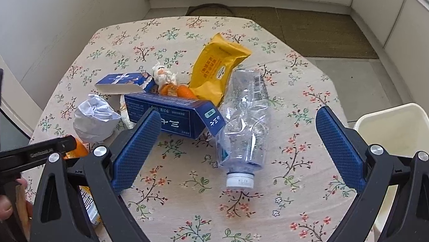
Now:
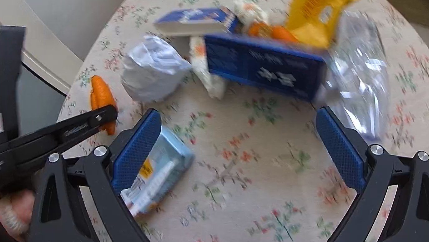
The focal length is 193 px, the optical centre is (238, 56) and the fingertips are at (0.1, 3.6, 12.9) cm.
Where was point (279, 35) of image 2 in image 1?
[181, 92]
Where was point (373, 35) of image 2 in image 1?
[258, 84]
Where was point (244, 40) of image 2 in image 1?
[152, 99]
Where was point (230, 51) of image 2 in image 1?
[141, 107]
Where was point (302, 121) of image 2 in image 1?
[201, 155]
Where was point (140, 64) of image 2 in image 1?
[85, 114]
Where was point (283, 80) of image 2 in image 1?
[174, 126]
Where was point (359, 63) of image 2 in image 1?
[244, 109]
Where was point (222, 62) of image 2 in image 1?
[138, 115]
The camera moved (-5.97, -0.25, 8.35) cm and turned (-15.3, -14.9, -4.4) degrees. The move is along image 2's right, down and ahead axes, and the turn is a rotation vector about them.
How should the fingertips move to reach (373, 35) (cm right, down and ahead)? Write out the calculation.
Match in image 1: (258, 84)
Lens distortion: too large to triangulate
Depth ≈ 19.2 cm
Right of the camera ≈ 16.3 cm
Down from the camera ≈ -2.6 cm
Offset = (right, down, depth) − fingertips = (16.3, -2.6, 19.2) − (0.1, 3.6, 12.9) = (16.2, -6.2, 6.3) cm
Between the fingers? no
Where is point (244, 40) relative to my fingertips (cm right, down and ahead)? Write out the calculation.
Match in image 1: (152, 99)
Lens distortion: too large to triangulate
Depth ≈ 16.5 cm
Right of the camera = (x − centre x) × depth ÷ focal length = (244 − 238) × 16.5 ÷ 193 = 0.5 cm
Down from the camera = (y − centre y) × depth ÷ focal length = (40 − 56) × 16.5 ÷ 193 = -1.4 cm
Offset = (right, down, depth) − fingertips = (0.5, -1.4, 16.5) − (0.1, 3.6, 12.9) = (0.4, -5.0, 3.6) cm
Between the fingers? no
